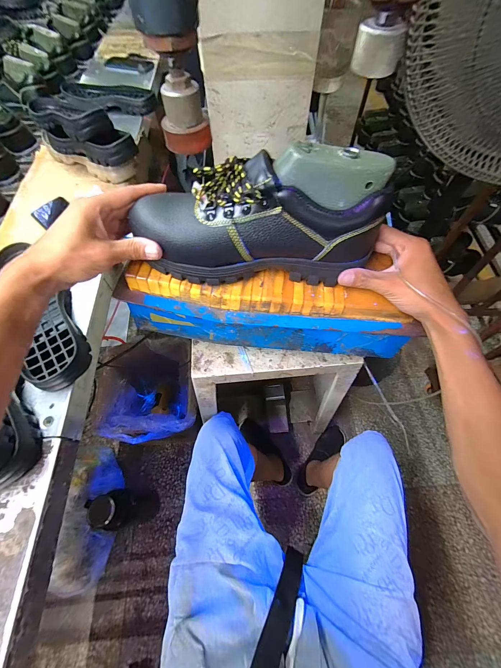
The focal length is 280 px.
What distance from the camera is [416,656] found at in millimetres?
391

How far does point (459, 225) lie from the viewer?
0.76m

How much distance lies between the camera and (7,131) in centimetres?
71.6

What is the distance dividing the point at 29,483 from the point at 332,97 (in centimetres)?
284.9

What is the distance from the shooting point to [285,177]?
0.27 metres

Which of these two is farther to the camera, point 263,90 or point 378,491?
point 378,491

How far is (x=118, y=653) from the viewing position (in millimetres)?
766

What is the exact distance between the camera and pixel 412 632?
1.309 feet

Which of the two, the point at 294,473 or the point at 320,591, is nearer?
the point at 320,591

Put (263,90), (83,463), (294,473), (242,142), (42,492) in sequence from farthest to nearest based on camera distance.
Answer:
(294,473) → (83,463) → (242,142) → (263,90) → (42,492)

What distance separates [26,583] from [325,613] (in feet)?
1.29

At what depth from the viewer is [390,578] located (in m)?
0.42

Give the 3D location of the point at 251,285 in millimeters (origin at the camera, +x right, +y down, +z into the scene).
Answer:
(1, -62, 360)

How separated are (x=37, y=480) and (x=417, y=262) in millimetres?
538

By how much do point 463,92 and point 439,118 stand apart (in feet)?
0.14

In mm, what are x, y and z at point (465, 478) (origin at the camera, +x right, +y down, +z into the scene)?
(237, 159, 307)

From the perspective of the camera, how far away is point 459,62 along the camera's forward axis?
35.4cm

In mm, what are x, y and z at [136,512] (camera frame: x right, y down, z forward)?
(-382, 597, 934)

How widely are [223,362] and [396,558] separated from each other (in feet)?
1.37

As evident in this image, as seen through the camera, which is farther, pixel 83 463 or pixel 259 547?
pixel 83 463

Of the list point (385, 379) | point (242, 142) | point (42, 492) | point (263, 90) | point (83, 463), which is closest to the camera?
point (42, 492)

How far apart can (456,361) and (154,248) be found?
35.7cm

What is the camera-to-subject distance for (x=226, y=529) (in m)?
0.46
